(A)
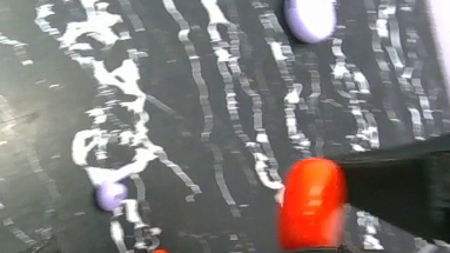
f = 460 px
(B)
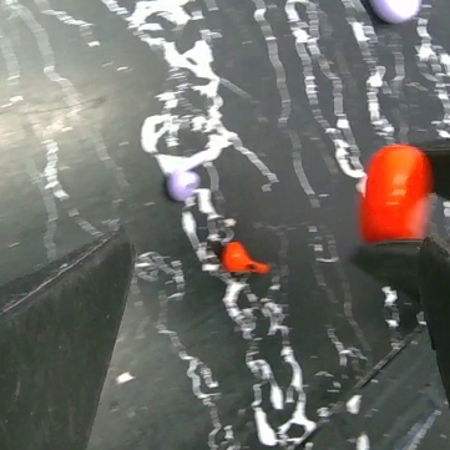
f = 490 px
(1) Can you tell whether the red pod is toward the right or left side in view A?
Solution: right
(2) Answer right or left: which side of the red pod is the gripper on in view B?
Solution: left
